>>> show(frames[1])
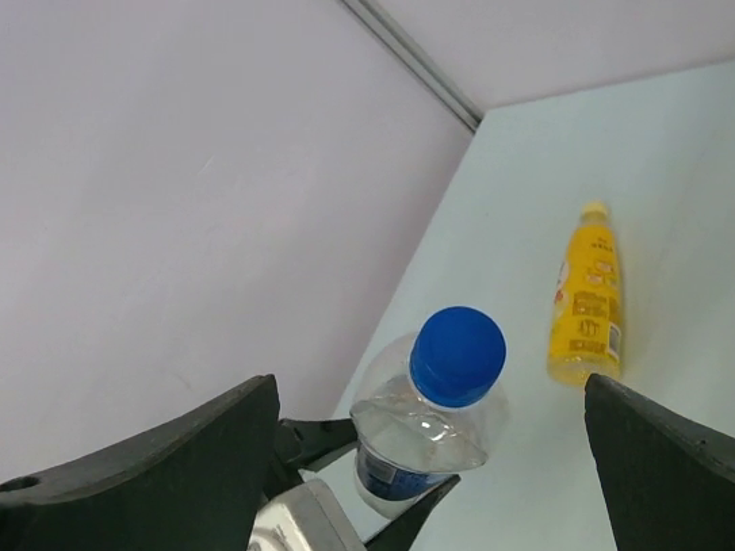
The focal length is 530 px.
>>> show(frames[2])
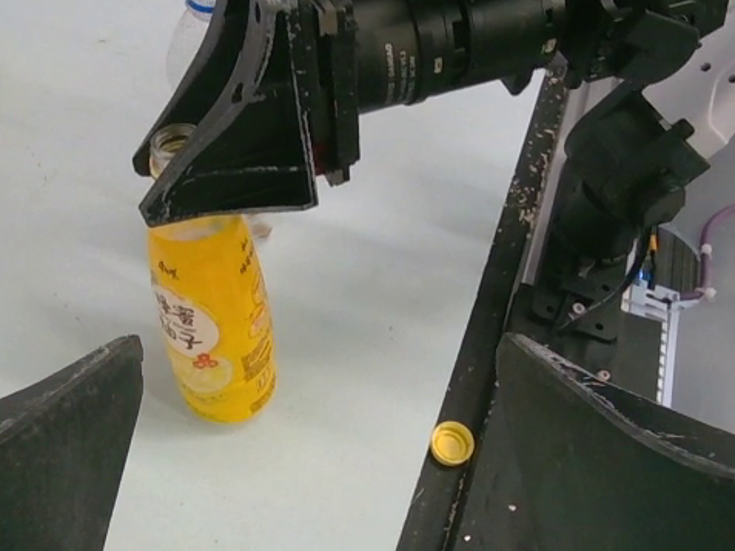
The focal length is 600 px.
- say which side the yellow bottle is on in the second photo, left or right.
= left
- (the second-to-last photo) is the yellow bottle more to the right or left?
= right
